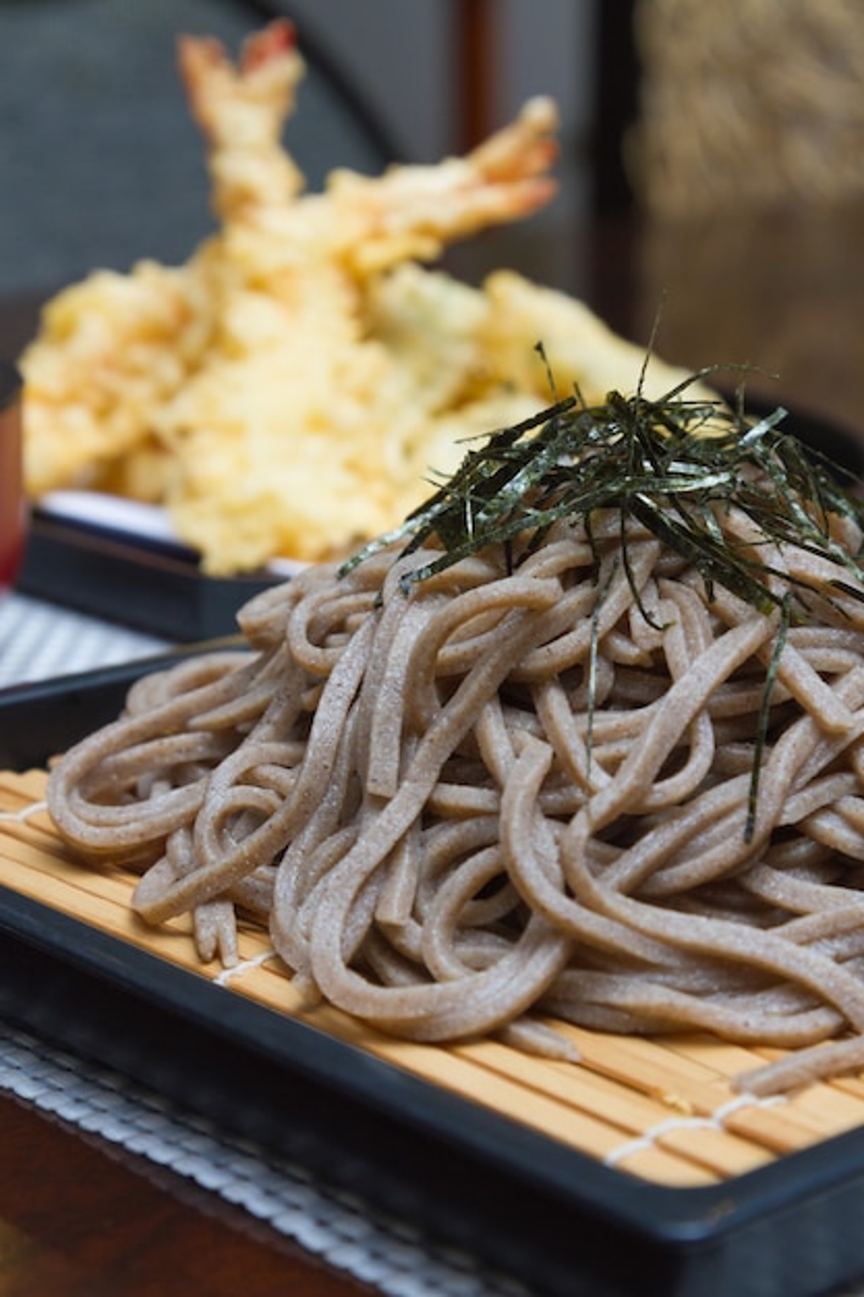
### How much is the width of the battered shrimp tail near (448,193) in centimetres? Round it. Spell it out.
two centimetres

